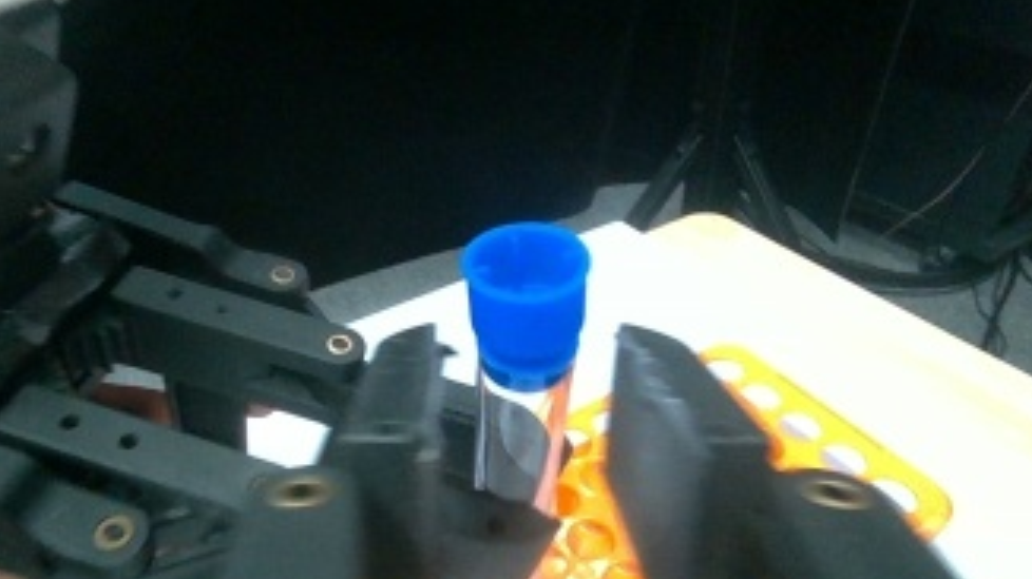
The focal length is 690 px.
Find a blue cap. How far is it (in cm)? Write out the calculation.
Position in the image: (527, 261)
Edge pixels: (525, 223), (525, 387)
Apparent size = 387 - 223 = 164 px
True size ~ 2.2 cm
Distance = focal length * true size / apparent size = 690 * 2.2 / 164 = 9.3 cm
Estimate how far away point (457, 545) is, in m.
0.111
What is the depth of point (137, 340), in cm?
13.7
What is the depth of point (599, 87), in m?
1.352
